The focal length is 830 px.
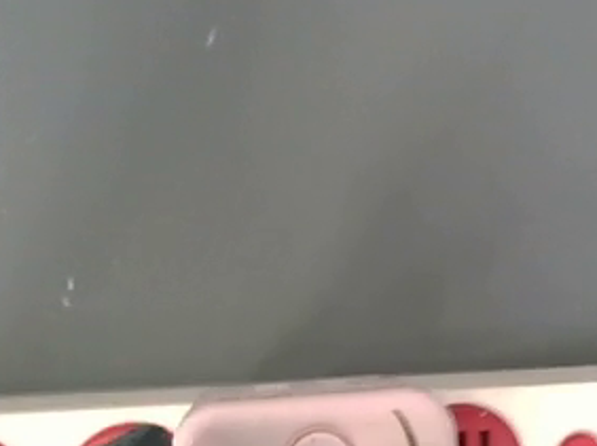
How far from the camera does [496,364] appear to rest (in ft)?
0.82

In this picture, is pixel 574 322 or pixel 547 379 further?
pixel 574 322

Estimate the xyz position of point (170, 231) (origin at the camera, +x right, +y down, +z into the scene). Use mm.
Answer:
(-36, 3, 250)

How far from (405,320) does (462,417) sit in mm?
41

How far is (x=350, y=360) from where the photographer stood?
0.817ft

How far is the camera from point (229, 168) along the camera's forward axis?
0.822 ft

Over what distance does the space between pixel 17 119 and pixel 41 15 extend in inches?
1.16

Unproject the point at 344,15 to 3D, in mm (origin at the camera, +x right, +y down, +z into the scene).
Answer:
(14, -60, 252)

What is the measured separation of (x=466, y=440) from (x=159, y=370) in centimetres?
9.2

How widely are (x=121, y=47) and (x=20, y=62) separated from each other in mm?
28

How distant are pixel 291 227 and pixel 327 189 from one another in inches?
0.61

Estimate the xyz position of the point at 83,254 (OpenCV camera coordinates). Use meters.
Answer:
(-0.061, 0.010, 0.249)

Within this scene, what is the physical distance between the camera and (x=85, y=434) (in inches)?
8.65

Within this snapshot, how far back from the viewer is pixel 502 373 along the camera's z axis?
0.24m

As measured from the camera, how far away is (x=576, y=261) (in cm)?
25.0

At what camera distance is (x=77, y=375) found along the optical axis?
0.25 metres

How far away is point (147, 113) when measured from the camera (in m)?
0.25

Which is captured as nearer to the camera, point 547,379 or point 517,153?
point 547,379

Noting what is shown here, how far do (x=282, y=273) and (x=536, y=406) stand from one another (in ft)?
0.28

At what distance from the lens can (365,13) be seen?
0.25m

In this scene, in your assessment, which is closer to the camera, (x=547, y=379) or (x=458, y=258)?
(x=547, y=379)
